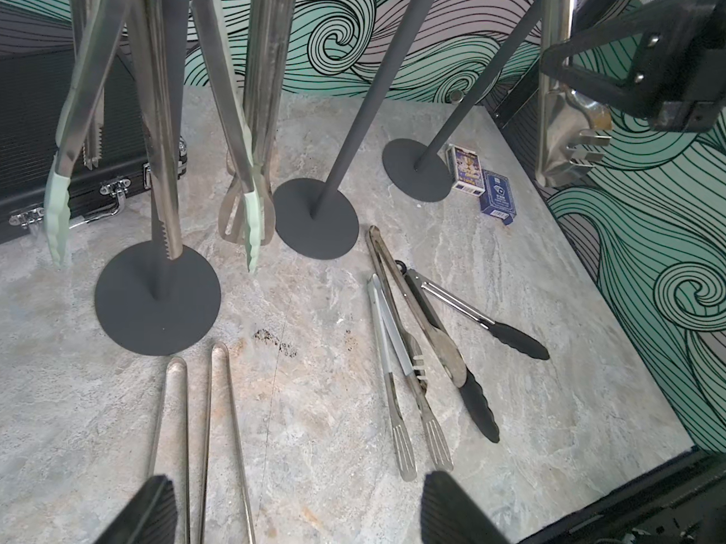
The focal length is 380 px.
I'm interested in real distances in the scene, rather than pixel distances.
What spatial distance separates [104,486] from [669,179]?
0.938 meters

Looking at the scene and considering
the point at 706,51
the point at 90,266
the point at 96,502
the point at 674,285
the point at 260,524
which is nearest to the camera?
the point at 706,51

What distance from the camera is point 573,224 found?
88.6 cm

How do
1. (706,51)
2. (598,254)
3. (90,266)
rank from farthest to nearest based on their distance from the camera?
1. (598,254)
2. (90,266)
3. (706,51)

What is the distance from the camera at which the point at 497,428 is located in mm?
529

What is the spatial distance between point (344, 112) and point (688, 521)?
30.38 inches

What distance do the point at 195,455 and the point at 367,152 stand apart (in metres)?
0.526

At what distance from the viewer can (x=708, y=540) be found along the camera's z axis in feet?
1.533

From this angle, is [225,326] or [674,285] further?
[674,285]

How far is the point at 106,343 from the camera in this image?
0.365 m

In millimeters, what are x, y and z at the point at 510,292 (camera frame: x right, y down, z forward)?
(232, 31, 667)

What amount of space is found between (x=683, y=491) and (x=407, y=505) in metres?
0.442

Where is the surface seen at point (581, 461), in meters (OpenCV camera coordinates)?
(0.288, 0.241, 0.572)

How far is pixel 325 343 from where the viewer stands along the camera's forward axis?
478 mm

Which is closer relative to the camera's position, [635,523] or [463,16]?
[635,523]

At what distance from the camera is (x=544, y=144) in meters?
0.361

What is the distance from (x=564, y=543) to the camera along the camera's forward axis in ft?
1.647

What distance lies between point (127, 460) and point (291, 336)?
0.694ft

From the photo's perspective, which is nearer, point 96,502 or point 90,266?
point 96,502

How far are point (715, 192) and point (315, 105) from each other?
0.664m

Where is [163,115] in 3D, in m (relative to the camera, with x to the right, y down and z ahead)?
(-0.112, -0.082, 0.194)

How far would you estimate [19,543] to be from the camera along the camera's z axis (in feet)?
0.894

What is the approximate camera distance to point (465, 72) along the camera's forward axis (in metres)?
0.848
